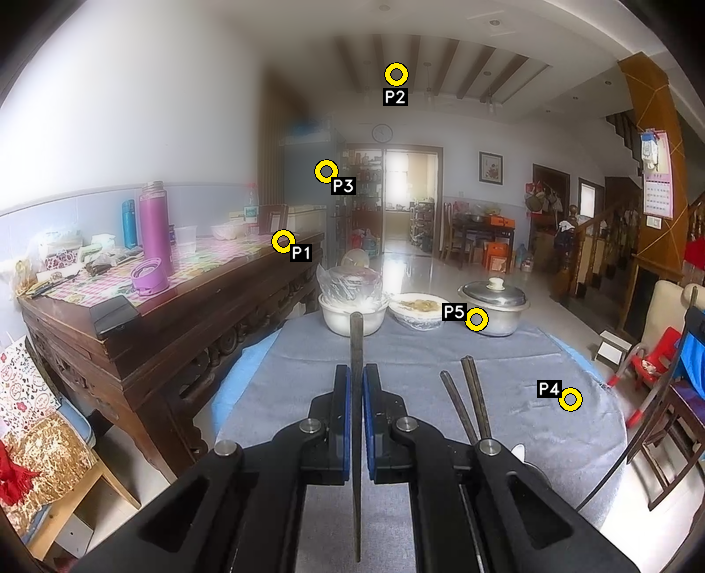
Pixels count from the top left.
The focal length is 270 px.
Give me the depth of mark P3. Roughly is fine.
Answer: 113 in
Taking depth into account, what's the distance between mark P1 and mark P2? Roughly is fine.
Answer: 138 in
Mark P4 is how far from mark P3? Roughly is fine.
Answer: 122 in
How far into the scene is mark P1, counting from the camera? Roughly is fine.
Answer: 34 in
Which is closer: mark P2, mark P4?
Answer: Mark P4
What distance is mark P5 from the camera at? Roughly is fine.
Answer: 27 in
